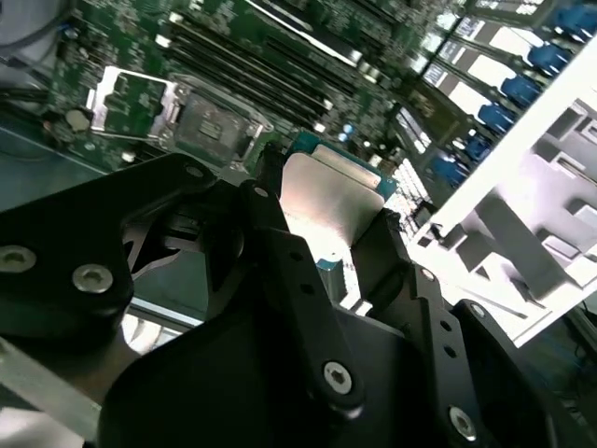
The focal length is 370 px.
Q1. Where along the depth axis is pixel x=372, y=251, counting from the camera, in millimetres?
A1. 142 millimetres

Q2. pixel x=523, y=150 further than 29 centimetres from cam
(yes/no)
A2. no

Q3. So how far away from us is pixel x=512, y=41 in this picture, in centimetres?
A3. 31.0 centimetres

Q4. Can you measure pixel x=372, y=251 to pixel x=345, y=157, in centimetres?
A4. 3.7 centimetres

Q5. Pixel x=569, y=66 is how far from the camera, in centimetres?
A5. 18.1 centimetres

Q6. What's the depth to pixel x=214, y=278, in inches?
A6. 4.1 inches

